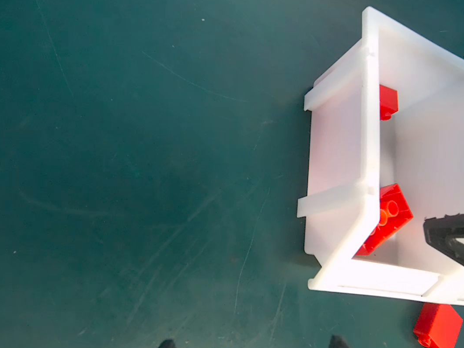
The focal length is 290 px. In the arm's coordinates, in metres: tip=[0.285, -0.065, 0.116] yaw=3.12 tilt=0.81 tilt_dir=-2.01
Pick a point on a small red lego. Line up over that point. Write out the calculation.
Small red lego: pixel (436, 328)
Where the gripper would land: (184, 300)
Gap right in the image: about 0.215 m
Gap up in the image: about -0.030 m
Image right, in the arm's axes = (cos(yaw), sin(yaw)) = (cos(3.12), sin(3.12)) = (-1.000, 0.022)
Image up, in the arm's axes = (-sin(yaw), cos(yaw)) = (-0.022, -1.000)
Move = gap right * image right + gap up * image up = 0.215 * (-1.000, 0.022) + (-0.030) * (-0.022, -1.000) = (-0.214, 0.035) m
Goal = tip + move = (0.285, -0.065) + (-0.214, 0.035) = (0.071, -0.030) m
Length of the move = sqrt((-0.214)^2 + 0.035^2) = 0.217 m
Lined up to begin with (within 0.02 m)? 0.217 >= 0.02, so no
